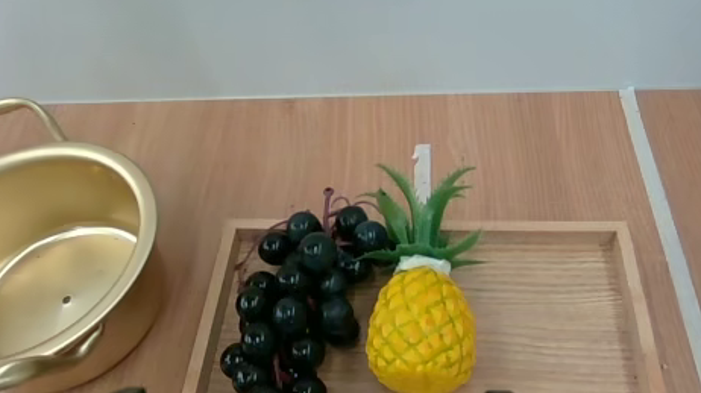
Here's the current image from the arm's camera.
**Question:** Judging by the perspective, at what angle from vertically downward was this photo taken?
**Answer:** 41 deg

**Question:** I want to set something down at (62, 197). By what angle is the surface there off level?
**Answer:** 84 deg

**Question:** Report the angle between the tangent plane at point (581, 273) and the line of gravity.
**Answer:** 89 deg

